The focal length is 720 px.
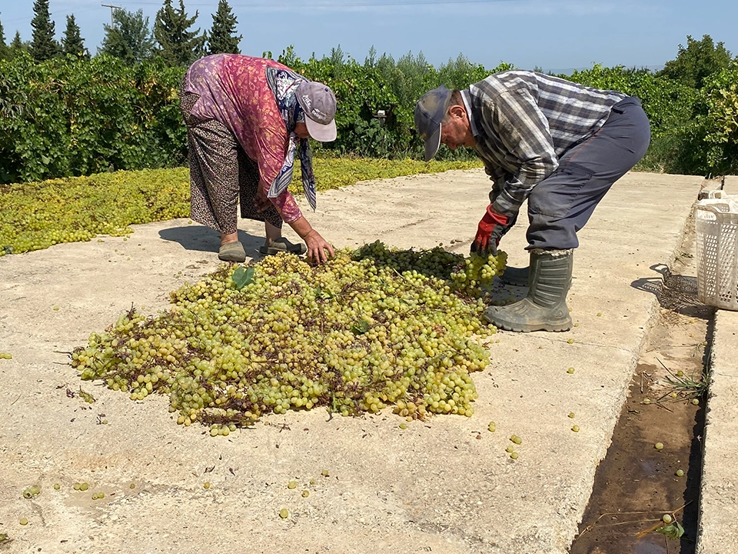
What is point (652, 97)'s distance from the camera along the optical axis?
17.4 meters

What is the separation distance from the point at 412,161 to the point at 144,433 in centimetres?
1098

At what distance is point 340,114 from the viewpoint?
13.7 metres

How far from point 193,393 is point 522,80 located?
7.55 ft

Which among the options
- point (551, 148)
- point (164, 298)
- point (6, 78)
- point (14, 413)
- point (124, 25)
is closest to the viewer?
point (14, 413)

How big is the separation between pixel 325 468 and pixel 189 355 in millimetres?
1068

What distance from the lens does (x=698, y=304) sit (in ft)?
15.8

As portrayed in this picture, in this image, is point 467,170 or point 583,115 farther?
point 467,170

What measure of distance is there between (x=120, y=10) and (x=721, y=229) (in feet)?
238

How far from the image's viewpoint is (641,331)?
413 cm

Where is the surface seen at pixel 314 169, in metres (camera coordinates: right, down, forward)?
(-0.80, -1.58, 10.67)

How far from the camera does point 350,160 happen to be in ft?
42.3

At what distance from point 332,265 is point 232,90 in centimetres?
146

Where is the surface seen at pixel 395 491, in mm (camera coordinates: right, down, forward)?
(92, 748, 2534)

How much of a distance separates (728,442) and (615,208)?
567 cm

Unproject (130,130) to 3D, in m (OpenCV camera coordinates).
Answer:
(-3.51, -2.15, 10.54)

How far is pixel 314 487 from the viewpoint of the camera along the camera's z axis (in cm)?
256

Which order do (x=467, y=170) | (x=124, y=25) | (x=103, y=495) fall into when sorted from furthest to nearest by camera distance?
1. (x=124, y=25)
2. (x=467, y=170)
3. (x=103, y=495)

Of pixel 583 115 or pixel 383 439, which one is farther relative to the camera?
pixel 583 115

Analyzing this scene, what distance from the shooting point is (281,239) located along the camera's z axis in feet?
18.7

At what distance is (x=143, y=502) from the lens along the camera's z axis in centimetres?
243

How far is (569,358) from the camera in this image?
147 inches

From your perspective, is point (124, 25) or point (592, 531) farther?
point (124, 25)
